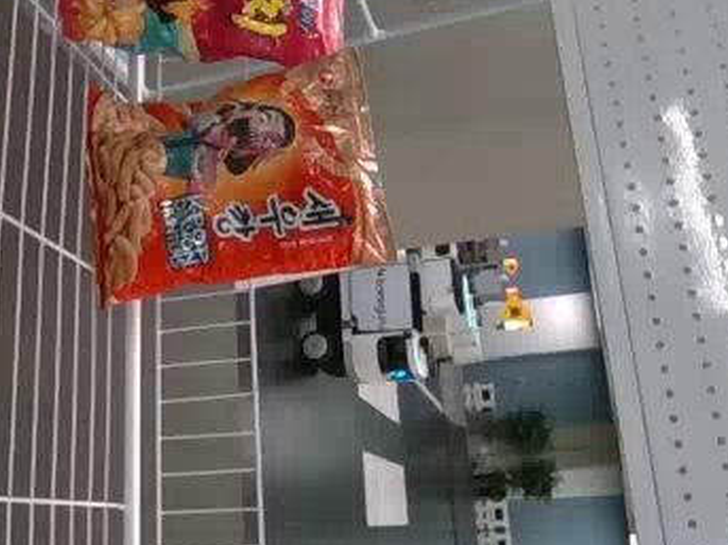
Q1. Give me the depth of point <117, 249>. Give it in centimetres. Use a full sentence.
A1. Along the camera's viewing axis, point <117, 249> is 58.3 cm out.

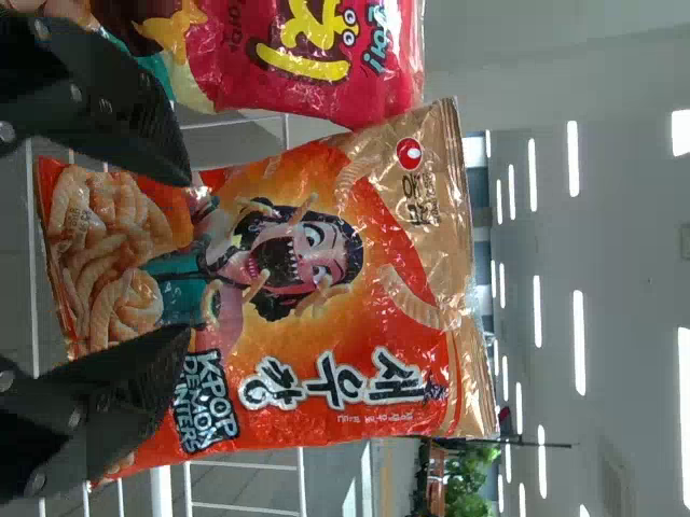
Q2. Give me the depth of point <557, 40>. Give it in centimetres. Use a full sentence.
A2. Along the camera's viewing axis, point <557, 40> is 113.6 cm out.

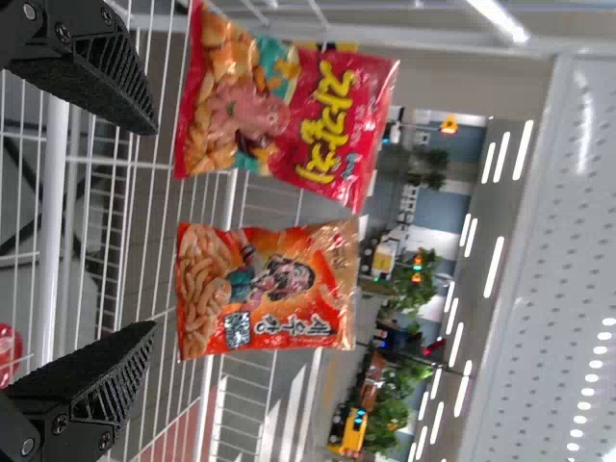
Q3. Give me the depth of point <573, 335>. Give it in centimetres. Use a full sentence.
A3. Along the camera's viewing axis, point <573, 335> is 39.6 cm out.

